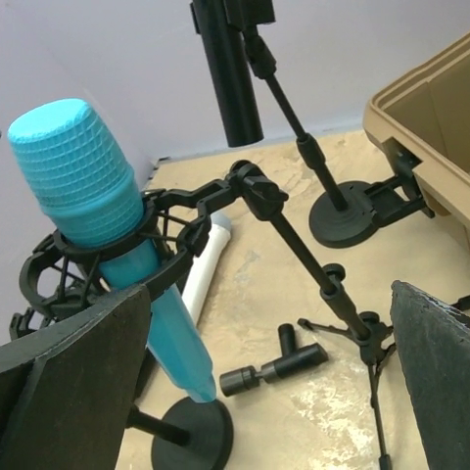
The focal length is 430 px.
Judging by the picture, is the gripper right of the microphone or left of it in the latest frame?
right
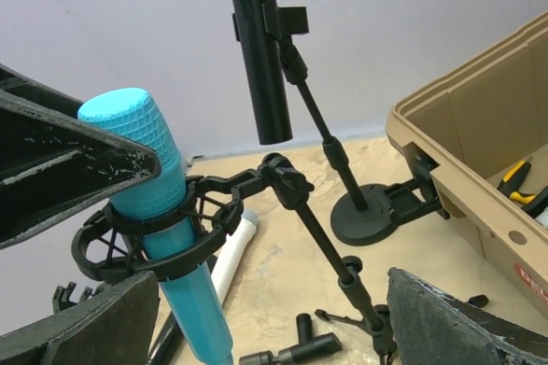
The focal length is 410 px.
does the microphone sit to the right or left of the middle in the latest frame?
left
